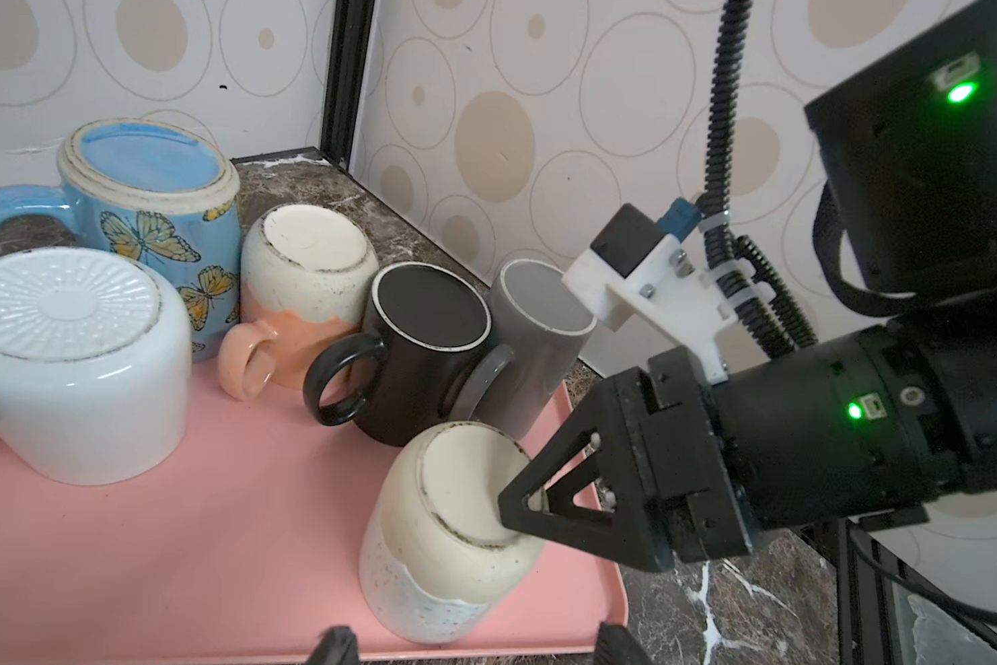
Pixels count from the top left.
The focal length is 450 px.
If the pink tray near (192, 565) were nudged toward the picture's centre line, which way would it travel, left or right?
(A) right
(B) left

(A) right

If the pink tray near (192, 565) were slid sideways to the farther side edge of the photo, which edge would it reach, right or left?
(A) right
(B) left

(A) right

